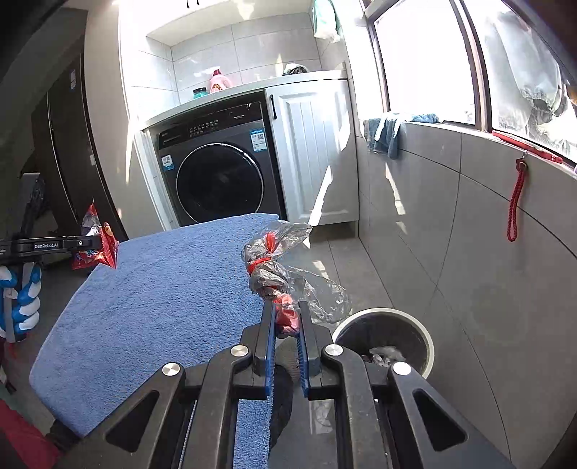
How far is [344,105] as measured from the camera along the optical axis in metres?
0.889

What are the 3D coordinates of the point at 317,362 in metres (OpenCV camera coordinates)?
(0.012, 0.041, 0.074)

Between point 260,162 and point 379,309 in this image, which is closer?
point 379,309

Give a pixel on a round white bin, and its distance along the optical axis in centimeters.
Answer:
[384, 343], 54.3 centimeters

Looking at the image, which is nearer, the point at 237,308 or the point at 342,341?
the point at 237,308

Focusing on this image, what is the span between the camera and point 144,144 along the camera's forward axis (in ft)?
3.128

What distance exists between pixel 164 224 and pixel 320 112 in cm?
105.2

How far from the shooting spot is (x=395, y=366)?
0.065 metres

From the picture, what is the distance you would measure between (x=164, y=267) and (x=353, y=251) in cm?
100.2

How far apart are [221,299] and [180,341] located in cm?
9.9

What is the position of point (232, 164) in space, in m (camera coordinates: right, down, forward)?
(-0.256, -0.431, 1.021)

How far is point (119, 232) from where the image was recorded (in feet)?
4.008

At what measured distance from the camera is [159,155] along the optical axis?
39.40 inches

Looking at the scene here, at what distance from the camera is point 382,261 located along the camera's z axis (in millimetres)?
943

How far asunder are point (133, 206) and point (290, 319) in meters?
1.361

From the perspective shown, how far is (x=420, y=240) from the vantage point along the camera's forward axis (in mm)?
562

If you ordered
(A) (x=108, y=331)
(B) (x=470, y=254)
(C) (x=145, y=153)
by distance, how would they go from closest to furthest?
(A) (x=108, y=331) < (B) (x=470, y=254) < (C) (x=145, y=153)

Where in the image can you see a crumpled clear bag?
(285, 274)

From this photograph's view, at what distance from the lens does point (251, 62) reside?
1.190m
